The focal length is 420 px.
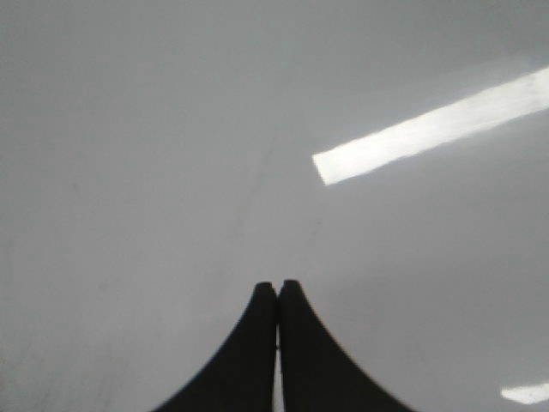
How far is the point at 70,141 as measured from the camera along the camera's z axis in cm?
31.9

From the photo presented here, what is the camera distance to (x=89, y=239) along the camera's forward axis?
0.281 metres

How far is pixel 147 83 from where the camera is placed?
1.004ft

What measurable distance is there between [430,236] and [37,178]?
0.931ft

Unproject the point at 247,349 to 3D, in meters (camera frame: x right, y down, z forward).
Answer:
(-0.006, 0.029, 0.080)

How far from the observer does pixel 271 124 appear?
0.251 metres

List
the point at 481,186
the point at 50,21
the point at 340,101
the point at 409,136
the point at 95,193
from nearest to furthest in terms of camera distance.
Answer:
1. the point at 481,186
2. the point at 409,136
3. the point at 340,101
4. the point at 95,193
5. the point at 50,21

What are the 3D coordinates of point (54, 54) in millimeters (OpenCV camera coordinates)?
(-192, -122, 365)

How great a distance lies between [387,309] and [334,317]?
0.025 metres

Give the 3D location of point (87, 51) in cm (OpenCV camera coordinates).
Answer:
(-15.6, -12.0, 34.7)

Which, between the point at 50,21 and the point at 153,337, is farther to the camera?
the point at 50,21

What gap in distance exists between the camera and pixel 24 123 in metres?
0.349

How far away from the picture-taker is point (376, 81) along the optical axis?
232mm

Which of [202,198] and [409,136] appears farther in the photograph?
[202,198]

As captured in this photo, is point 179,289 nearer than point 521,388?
No

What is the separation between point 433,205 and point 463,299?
44 mm

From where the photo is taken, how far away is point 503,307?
0.576 feet

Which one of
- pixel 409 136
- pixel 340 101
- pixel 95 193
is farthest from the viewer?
pixel 95 193

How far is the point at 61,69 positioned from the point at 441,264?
1.087 ft

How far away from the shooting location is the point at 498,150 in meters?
0.195

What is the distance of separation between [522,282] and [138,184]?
0.734 ft

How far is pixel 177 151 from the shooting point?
10.79 inches

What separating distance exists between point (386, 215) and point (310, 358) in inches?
5.52
